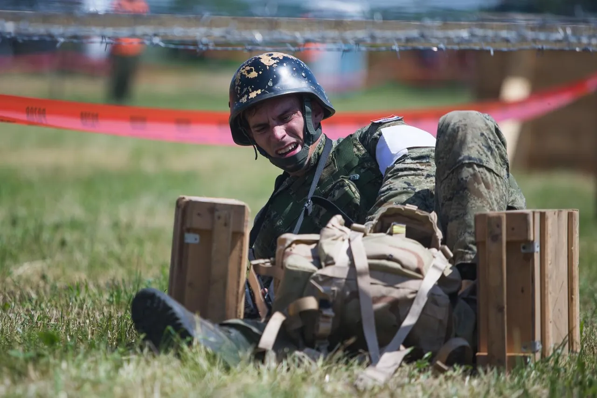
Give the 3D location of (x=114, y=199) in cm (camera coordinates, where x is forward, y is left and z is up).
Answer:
(1953, 244, -1)

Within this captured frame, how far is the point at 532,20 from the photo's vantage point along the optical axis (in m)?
12.4

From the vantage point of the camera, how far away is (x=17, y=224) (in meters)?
14.9

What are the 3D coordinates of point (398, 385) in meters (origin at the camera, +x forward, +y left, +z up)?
(5.80, -0.39, -0.73)

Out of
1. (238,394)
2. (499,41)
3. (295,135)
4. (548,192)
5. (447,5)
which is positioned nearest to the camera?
(238,394)

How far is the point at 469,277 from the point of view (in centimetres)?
684

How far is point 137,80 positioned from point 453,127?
70025mm

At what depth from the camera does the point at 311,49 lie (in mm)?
10484

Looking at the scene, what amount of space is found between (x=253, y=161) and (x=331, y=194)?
24674 millimetres

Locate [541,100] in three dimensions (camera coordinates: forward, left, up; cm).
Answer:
(1716, -282, 115)

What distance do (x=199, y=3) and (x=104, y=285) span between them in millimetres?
7762

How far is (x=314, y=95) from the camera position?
8594 mm

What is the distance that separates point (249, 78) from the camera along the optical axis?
27.2ft

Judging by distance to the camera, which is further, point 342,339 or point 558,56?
point 558,56

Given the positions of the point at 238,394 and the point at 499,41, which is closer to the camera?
the point at 238,394

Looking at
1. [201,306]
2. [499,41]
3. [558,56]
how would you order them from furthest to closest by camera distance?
[558,56] > [499,41] > [201,306]

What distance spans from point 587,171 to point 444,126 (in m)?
22.5

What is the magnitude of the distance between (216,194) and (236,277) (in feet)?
51.6

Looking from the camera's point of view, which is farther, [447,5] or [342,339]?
[447,5]

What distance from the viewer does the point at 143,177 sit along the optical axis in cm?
2447

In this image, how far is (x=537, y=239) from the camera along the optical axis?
6102mm

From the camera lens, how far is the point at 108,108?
12500 millimetres

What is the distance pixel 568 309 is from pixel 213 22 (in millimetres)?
5873
